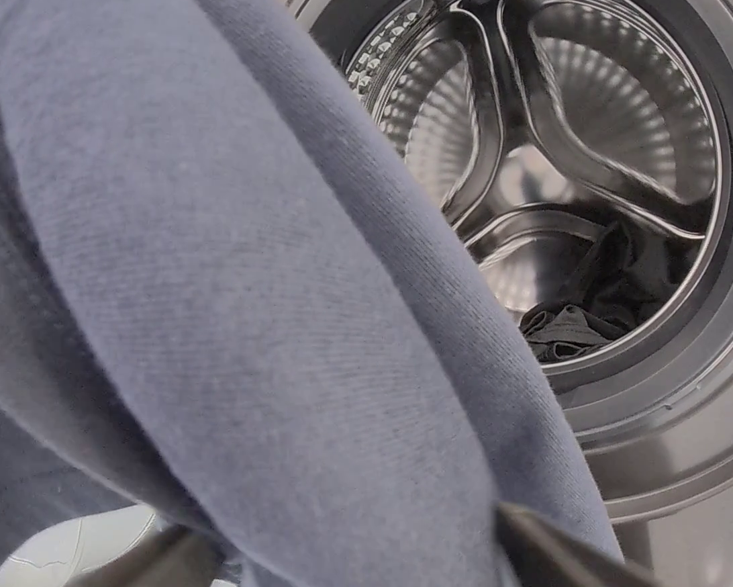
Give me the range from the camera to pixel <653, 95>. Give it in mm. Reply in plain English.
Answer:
The camera sees pixel <653, 95> at a depth of 317mm.
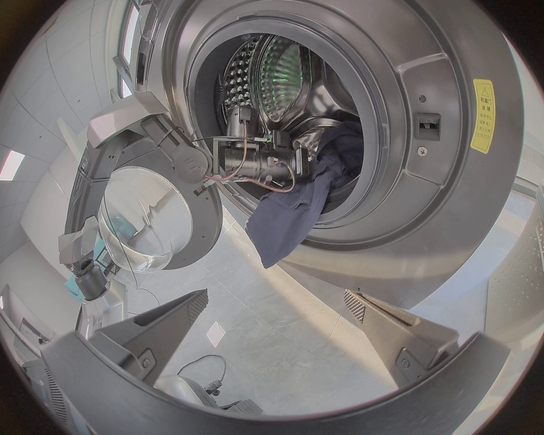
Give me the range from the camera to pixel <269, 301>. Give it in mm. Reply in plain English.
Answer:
The camera sees pixel <269, 301> at a depth of 503mm.
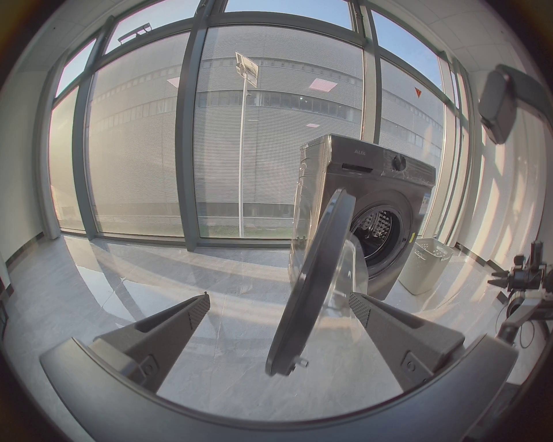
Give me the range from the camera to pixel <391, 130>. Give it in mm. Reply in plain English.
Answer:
The camera sees pixel <391, 130> at a depth of 1015mm.
